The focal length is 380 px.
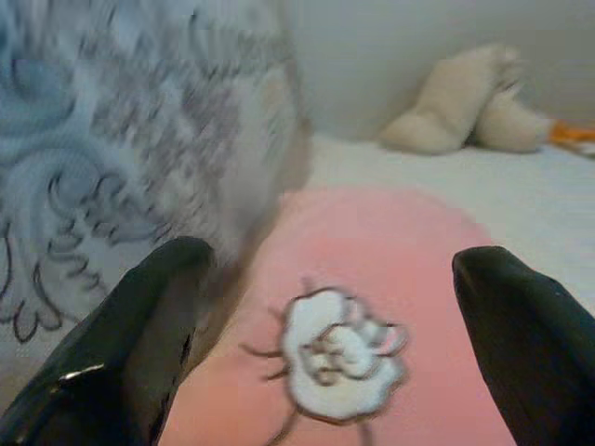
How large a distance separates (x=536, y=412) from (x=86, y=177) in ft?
0.568

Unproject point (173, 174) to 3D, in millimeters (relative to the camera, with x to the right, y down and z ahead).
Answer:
(-80, -31, 235)

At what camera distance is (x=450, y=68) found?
859 millimetres

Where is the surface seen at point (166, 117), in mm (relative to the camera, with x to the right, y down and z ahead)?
(-84, -67, 235)

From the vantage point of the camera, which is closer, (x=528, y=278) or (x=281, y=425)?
(x=528, y=278)

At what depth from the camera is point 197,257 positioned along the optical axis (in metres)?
0.094

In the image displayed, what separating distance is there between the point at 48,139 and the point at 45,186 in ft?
0.060

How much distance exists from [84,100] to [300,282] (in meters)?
0.157

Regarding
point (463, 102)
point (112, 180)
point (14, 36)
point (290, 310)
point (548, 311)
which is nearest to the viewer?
point (548, 311)

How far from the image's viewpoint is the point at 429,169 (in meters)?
0.843

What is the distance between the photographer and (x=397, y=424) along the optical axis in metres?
0.172

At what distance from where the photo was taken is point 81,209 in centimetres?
15.8

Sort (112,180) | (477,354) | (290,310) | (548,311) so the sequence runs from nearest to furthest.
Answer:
(548,311), (477,354), (112,180), (290,310)

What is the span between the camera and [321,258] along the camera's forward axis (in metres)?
0.267

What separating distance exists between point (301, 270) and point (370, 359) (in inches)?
3.12

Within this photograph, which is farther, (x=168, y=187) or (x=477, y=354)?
(x=168, y=187)

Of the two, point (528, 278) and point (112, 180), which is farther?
point (112, 180)

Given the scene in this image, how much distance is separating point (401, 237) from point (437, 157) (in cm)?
65.1

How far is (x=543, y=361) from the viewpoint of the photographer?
65 millimetres

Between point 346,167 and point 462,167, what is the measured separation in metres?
0.265

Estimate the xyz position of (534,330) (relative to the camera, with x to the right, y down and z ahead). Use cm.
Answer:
(4.2, 1.9, 6.7)

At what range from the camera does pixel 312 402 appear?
18.4 cm

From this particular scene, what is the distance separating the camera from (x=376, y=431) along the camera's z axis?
0.171m
